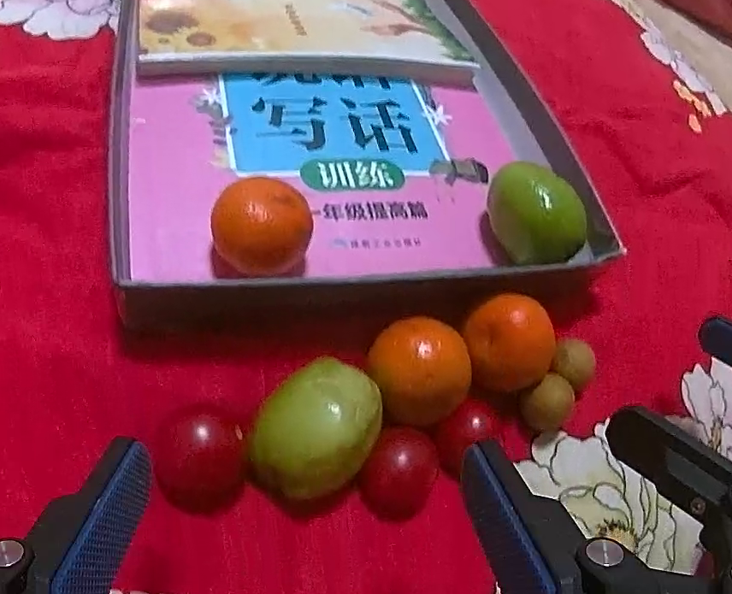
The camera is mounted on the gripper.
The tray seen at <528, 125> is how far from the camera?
The tray seen at <528, 125> has a depth from the camera of 0.293 metres.
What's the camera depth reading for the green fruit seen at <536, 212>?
The camera is separated from the green fruit seen at <536, 212> by 0.222 metres.
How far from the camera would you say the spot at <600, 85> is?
Seen from the camera, the spot at <600, 85> lies at a depth of 0.362 metres.
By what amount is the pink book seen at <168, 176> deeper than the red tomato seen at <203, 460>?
Relative to the camera, the pink book seen at <168, 176> is deeper than the red tomato seen at <203, 460> by 0.062 metres.
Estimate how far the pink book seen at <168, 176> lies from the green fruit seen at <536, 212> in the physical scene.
Between the green fruit seen at <536, 212> and the pink book seen at <168, 176>, the distance is 0.163 metres.
